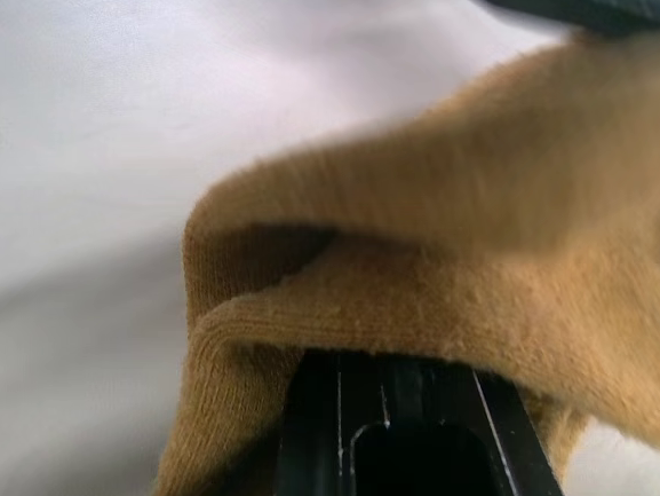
Query: Say the depth of the spot at (287, 297). Roughly is fine. Spell it out.
Result: six centimetres
Query: Quick check: how far is the spot at (287, 297) from the spot at (223, 417)? Roughly is fine. Spell it out.
Result: two centimetres
Query: Camera distance of the spot at (223, 417)? Roughly is fine. Spell it out.
Result: seven centimetres
Query: Give me the depth of the spot at (100, 472). Roughly is fine. Spell it out.
Result: seven centimetres
